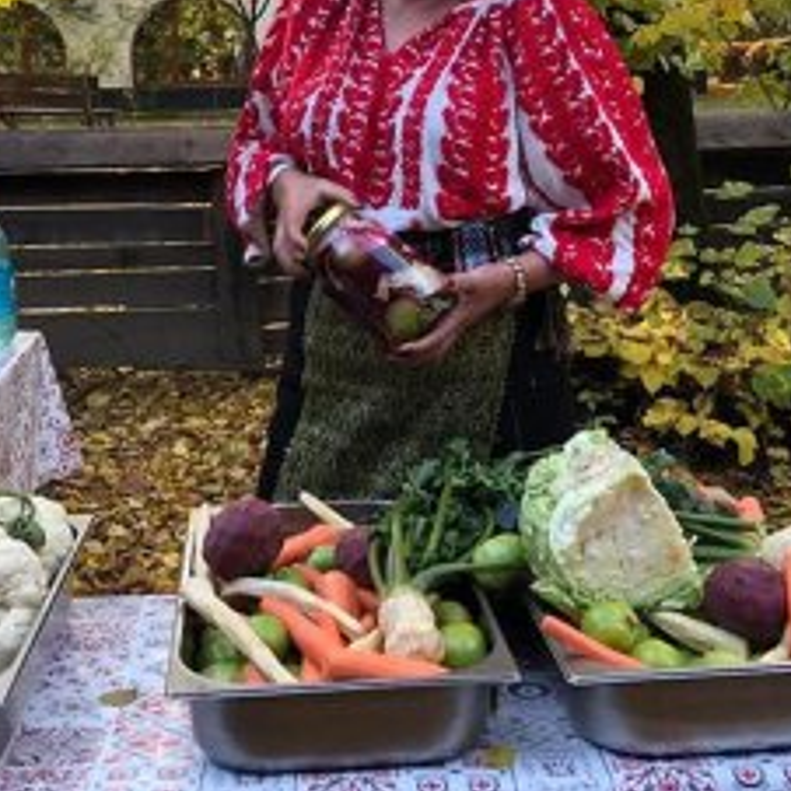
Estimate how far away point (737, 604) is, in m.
1.442
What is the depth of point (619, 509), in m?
1.502
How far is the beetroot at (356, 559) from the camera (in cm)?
161.2
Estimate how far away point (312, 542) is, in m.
1.671
